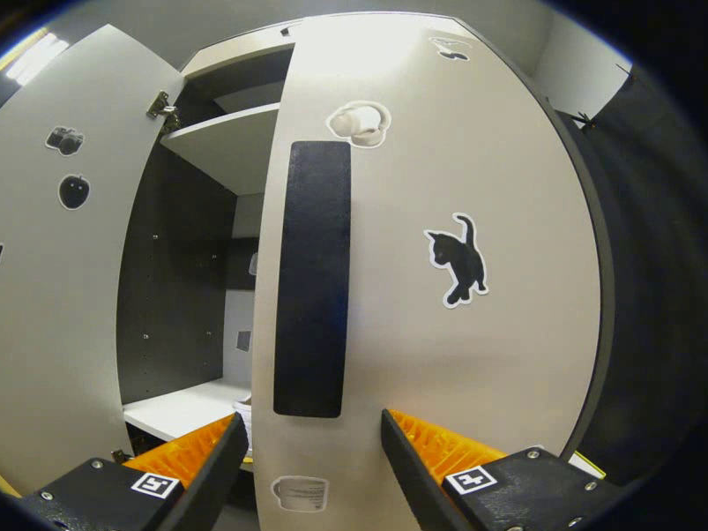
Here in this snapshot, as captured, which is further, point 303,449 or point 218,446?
point 303,449

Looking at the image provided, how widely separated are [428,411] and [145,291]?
402 millimetres

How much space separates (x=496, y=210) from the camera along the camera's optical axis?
154mm

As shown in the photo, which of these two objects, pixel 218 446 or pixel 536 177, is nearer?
pixel 218 446

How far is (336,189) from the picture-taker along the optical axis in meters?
0.128

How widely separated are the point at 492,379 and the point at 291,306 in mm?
120

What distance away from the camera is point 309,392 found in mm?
106

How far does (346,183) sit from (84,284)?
12.61 inches

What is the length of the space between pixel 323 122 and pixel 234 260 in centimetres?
47.3

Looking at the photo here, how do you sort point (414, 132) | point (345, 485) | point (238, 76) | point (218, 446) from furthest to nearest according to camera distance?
point (238, 76)
point (414, 132)
point (345, 485)
point (218, 446)

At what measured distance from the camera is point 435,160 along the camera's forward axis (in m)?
0.162

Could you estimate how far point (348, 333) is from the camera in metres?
0.142

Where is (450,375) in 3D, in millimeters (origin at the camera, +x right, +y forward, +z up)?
(54, 136, -65)

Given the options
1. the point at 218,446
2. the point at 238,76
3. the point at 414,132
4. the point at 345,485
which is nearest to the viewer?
the point at 218,446

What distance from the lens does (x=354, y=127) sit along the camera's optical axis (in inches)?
6.64

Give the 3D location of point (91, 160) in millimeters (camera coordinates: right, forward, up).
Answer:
(-306, 204, 156)

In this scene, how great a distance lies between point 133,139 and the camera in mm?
268

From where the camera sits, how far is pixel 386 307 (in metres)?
0.144

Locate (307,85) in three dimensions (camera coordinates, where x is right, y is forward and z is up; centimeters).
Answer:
(-3.0, 18.1, 16.6)

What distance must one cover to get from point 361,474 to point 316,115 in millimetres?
266

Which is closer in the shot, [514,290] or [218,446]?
[218,446]

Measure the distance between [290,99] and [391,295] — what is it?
178 millimetres

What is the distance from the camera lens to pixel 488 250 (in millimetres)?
149
